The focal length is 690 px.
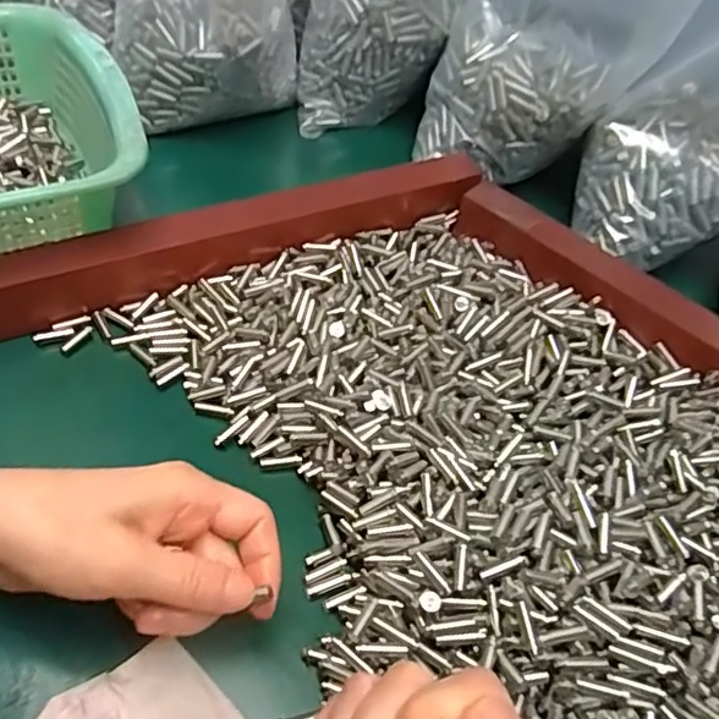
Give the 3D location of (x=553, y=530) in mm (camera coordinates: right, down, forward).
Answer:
(85, 77, 311)

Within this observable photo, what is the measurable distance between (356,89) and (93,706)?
450 mm

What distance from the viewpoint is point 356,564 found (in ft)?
1.014

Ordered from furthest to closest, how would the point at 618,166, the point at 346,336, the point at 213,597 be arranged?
the point at 618,166 → the point at 346,336 → the point at 213,597

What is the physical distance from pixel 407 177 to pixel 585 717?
0.324 metres

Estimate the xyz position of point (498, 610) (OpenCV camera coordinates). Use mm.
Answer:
(57, 107, 289)

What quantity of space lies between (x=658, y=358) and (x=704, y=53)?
0.174 meters

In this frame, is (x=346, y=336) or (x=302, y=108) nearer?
(x=346, y=336)

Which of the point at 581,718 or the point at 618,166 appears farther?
the point at 618,166

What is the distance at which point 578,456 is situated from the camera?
0.353 meters

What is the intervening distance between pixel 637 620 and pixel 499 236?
0.251 meters

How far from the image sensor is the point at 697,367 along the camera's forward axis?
1.320 feet

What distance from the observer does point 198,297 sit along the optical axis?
0.399 metres

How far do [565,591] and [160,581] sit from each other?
0.544ft

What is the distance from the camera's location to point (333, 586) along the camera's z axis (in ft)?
0.985

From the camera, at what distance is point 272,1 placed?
19.28 inches

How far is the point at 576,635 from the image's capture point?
27.8 cm

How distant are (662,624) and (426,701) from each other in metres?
0.153

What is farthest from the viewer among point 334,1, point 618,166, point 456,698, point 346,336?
point 334,1

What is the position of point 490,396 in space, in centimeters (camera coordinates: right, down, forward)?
(7.0, 2.2, 38.3)

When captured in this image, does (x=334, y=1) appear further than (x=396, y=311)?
Yes

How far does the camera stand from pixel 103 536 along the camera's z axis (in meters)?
0.228

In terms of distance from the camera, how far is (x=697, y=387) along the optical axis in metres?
0.394
